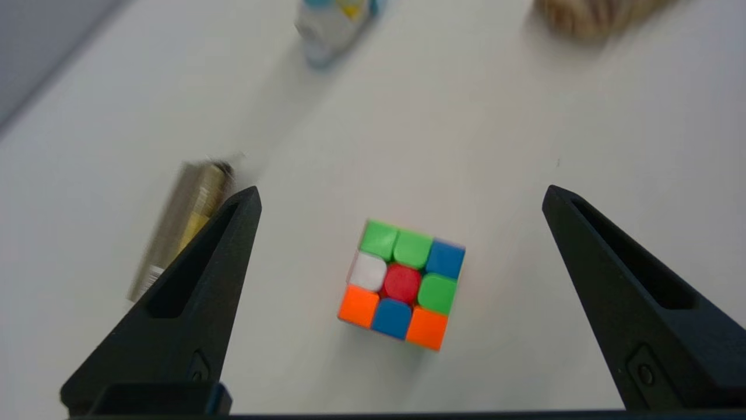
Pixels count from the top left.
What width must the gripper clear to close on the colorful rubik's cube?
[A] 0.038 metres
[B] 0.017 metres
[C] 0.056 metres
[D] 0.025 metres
C
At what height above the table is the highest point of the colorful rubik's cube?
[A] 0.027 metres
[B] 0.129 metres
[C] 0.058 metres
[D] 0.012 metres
C
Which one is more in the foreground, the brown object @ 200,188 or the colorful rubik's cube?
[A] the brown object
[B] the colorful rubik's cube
B
